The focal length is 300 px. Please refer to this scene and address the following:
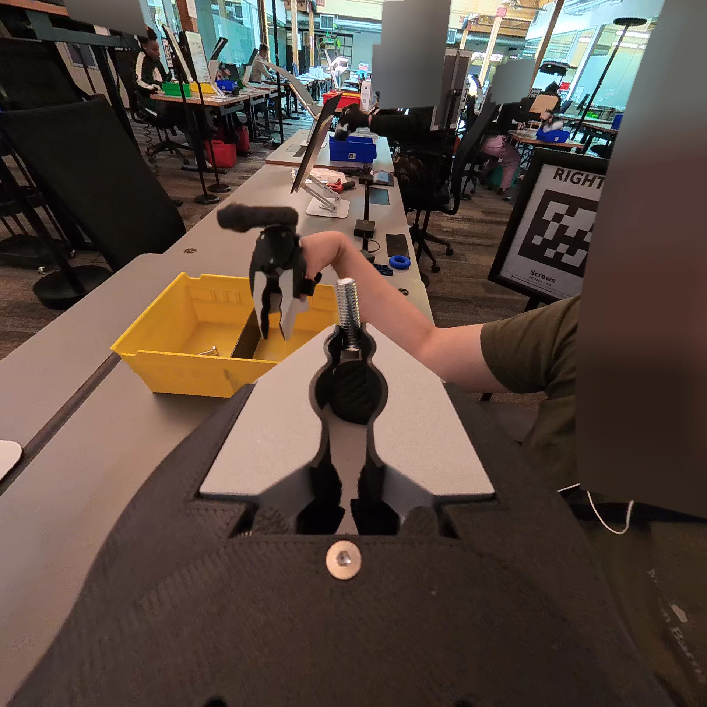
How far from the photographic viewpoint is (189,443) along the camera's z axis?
7.6cm

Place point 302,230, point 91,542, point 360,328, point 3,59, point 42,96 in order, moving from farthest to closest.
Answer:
point 42,96 → point 3,59 → point 302,230 → point 91,542 → point 360,328

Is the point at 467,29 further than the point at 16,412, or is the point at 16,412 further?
the point at 467,29

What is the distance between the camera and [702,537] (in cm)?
23.0

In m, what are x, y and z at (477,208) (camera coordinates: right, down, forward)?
(1.537, -1.788, 3.669)

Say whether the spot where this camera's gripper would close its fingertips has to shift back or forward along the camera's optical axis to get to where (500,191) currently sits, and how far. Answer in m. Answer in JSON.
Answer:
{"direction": "forward", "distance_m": 4.114}

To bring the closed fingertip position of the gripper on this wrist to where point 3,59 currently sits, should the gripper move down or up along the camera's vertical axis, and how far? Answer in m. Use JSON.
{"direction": "up", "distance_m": 1.976}

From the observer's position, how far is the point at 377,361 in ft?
0.35

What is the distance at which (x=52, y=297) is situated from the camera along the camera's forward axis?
63.87 inches

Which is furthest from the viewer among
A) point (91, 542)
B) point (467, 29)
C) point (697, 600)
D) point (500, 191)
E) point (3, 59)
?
point (467, 29)

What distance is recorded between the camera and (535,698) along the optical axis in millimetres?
37

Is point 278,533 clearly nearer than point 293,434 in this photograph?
Yes

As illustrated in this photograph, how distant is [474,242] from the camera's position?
9.522ft

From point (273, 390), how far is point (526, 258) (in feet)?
2.69

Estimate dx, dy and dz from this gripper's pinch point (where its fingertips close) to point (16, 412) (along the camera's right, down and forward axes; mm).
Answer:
(-479, 98, 269)

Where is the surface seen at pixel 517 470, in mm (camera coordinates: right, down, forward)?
(38, 27, 69)

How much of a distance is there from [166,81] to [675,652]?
523.3cm

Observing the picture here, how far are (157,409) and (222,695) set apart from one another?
1.622ft

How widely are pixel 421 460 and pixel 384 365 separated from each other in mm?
39

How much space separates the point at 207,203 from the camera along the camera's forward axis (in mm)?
3023

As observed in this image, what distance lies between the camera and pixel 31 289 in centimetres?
177.4

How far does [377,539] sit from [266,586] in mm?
19

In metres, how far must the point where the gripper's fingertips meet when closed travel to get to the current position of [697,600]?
0.33

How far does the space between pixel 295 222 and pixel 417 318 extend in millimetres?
237

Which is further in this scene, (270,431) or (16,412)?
(16,412)

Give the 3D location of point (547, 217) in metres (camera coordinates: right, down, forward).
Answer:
(0.430, -0.302, 0.658)

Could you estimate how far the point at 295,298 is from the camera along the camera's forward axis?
16.60 inches
